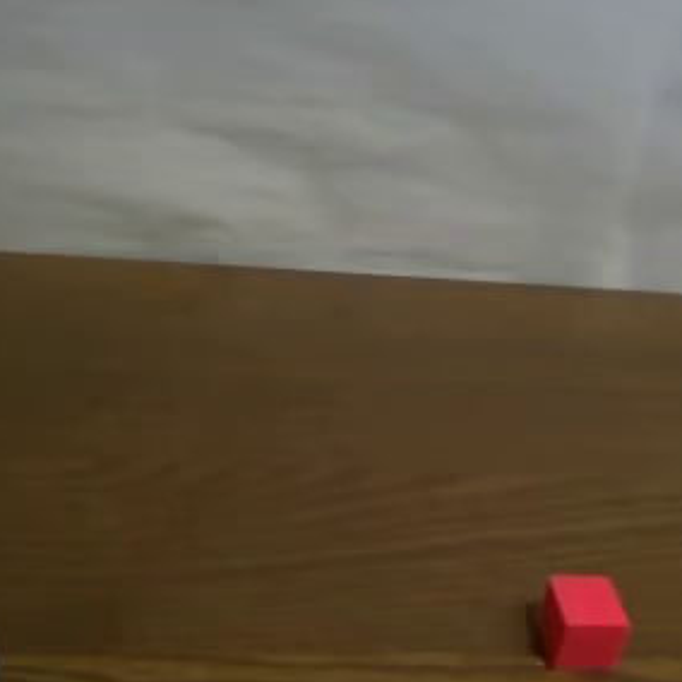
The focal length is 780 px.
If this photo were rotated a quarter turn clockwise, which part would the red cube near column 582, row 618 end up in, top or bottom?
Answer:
bottom
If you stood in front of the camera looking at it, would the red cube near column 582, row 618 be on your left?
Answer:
yes
